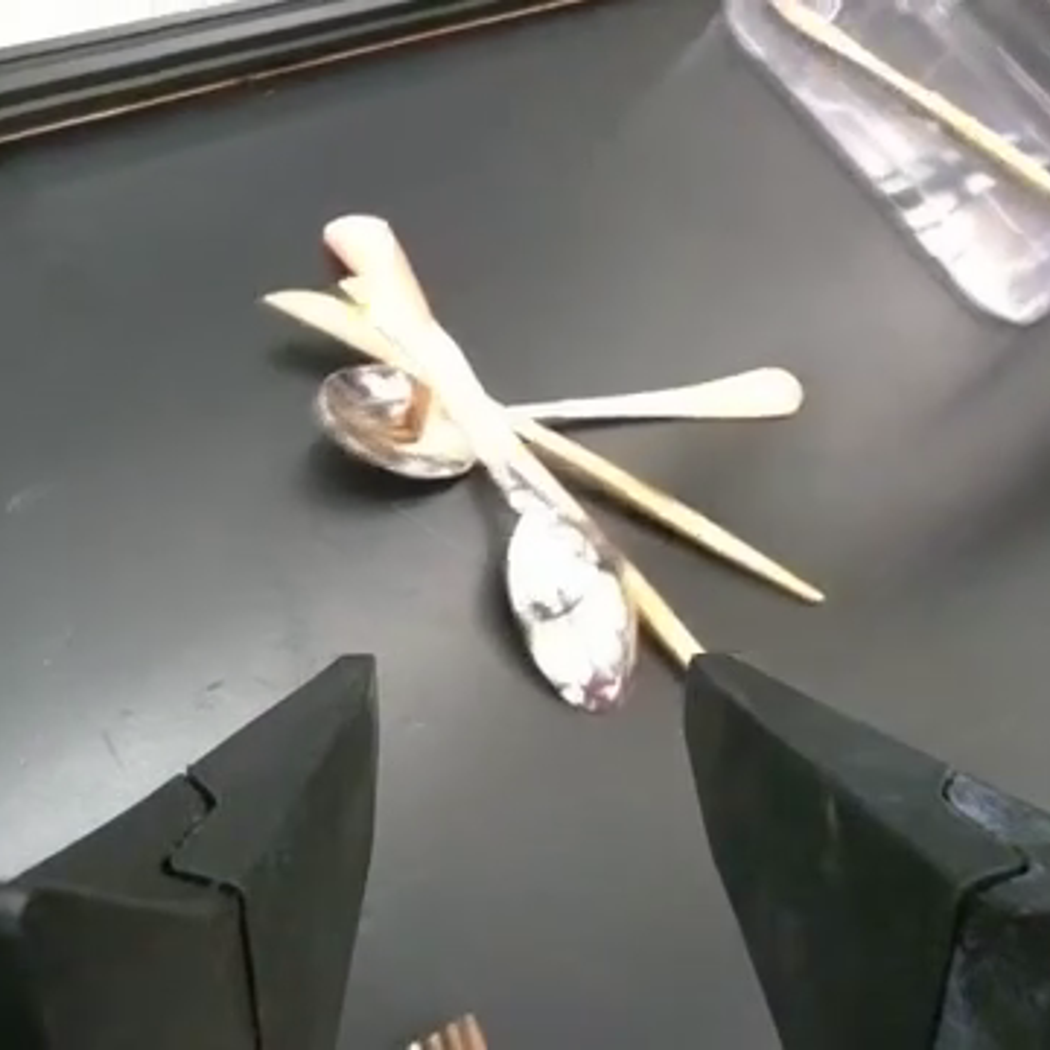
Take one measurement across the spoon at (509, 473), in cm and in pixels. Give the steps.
Real span ≈ 19.5 cm
Edge pixels: (385, 222), (620, 698)
Apparent span = √((620 - 385)² + (698 - 222)²) = 531 px
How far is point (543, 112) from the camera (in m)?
0.416
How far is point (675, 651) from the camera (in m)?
0.317
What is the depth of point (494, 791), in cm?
28.2
